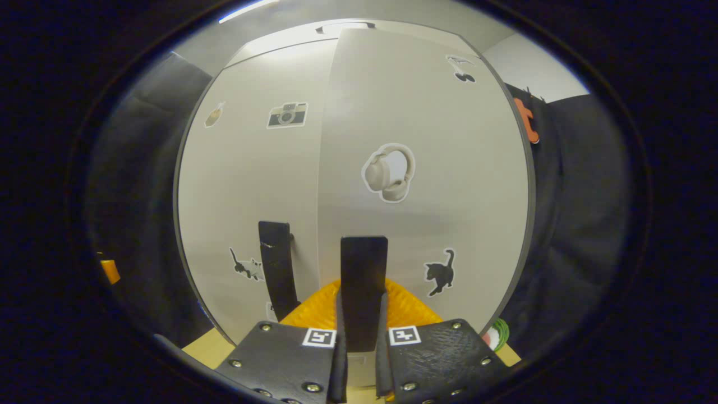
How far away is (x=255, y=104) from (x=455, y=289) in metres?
0.322

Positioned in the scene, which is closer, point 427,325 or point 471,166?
point 427,325

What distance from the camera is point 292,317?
0.075m

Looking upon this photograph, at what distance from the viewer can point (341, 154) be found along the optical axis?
0.141 metres

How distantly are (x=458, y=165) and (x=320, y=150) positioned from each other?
0.411 feet

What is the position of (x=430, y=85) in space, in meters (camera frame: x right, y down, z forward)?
(0.073, -0.142, 0.134)

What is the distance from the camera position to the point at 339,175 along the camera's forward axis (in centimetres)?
14.2

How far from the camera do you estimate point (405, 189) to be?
0.141m

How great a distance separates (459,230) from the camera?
144 mm

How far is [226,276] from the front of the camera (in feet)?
0.524

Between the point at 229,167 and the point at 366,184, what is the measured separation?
15.2 centimetres

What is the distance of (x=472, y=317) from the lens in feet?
0.516

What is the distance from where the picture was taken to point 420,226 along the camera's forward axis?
14.3 centimetres

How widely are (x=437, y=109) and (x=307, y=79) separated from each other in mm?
148

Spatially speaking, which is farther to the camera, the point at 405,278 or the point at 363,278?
the point at 405,278

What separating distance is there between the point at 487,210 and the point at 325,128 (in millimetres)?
173

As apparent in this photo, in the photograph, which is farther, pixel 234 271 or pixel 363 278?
pixel 234 271

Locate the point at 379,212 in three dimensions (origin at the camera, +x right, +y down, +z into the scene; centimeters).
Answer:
(1.5, 0.6, 14.3)

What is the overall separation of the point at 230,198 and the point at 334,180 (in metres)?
0.119

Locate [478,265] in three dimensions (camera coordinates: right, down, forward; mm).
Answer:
(124, 70, 148)

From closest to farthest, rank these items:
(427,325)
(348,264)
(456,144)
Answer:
(427,325) < (348,264) < (456,144)

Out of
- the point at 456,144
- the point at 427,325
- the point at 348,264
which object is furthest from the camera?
the point at 456,144

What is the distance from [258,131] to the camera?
0.152 meters
